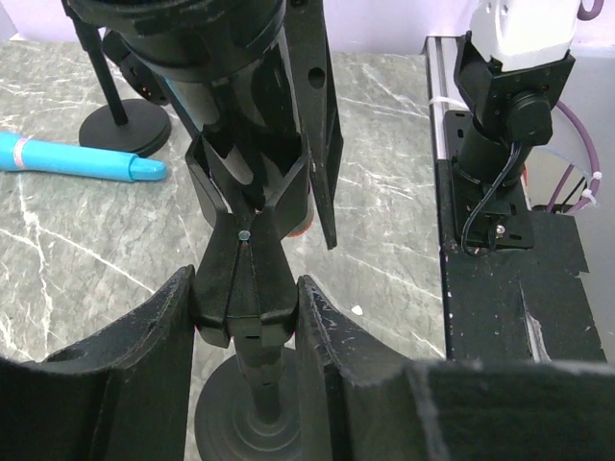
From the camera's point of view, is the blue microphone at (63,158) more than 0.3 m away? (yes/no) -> yes
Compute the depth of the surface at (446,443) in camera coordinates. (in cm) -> 3.7 cm from the camera.
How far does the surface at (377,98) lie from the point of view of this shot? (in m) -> 0.558 m, roughly.
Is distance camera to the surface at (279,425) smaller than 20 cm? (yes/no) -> no
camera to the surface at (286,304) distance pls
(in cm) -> Around 12.3 cm.
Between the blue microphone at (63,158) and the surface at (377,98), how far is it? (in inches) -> That's roughly 15.5 in.
